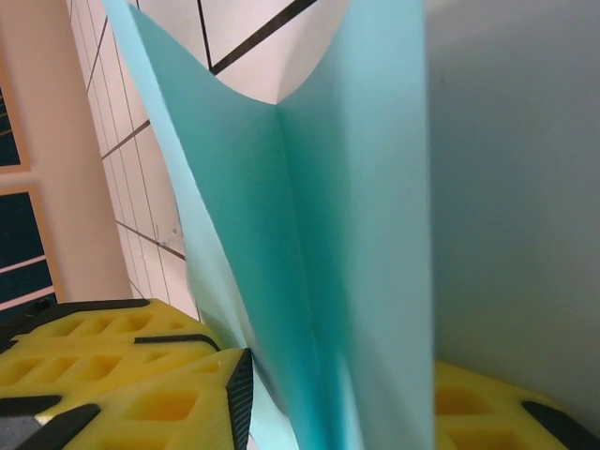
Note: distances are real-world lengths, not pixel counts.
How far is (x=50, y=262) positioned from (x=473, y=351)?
0.676 meters

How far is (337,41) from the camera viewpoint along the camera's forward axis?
0.293ft

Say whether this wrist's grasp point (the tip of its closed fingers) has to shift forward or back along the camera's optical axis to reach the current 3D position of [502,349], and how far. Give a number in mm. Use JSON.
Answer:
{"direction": "back", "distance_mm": 21}

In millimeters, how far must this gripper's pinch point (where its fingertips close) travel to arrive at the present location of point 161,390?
36

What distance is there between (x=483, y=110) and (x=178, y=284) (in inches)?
11.22

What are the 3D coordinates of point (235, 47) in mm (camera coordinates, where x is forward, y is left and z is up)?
(136, 24, 67)

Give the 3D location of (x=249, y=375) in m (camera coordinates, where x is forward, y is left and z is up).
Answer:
(0.092, 0.012, -0.036)

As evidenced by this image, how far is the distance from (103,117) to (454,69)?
50.3 centimetres

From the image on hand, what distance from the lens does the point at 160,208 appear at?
0.989 ft

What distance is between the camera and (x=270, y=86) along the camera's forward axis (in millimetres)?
122

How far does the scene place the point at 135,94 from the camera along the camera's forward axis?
289 millimetres

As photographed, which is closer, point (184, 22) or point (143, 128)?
point (184, 22)

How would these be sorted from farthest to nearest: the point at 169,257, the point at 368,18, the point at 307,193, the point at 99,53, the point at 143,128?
the point at 99,53, the point at 169,257, the point at 143,128, the point at 307,193, the point at 368,18

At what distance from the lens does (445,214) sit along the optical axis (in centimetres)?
7.6

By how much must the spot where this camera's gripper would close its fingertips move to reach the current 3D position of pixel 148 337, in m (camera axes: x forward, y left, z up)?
(0.010, 0.044, 0.004)

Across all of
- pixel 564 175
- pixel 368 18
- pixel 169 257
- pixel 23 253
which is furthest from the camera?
pixel 23 253

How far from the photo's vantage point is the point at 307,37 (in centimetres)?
10.1

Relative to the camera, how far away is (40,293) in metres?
0.589

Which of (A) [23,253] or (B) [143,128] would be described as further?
(A) [23,253]

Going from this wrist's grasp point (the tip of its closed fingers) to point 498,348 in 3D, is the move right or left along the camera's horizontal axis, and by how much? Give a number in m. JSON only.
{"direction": "right", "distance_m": 0.037}

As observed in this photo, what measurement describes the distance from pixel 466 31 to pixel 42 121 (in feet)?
2.215

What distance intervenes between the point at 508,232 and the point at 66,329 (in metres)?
0.126

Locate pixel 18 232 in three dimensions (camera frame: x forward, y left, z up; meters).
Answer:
(0.568, 0.436, -0.006)

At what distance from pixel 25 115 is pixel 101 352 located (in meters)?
0.623

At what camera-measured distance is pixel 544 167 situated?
59 mm

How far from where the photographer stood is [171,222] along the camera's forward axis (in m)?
0.280

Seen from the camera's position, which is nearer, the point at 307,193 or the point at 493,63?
the point at 493,63
